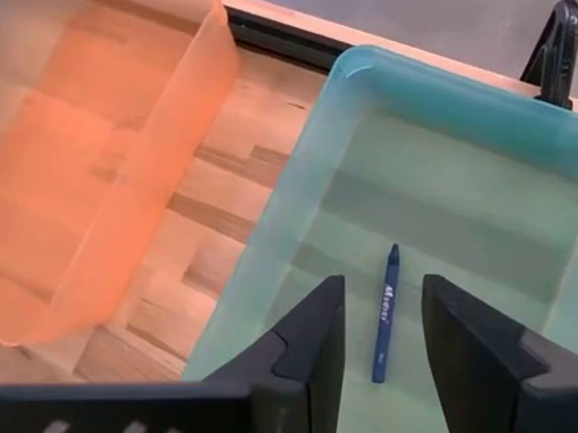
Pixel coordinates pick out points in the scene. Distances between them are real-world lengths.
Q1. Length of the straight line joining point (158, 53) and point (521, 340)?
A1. 14.8 inches

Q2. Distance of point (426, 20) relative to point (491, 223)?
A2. 40.9 inches

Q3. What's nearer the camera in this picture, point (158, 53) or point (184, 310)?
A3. point (184, 310)

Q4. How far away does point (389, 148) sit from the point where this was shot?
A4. 11.8 inches

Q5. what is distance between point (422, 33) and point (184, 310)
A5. 42.0 inches

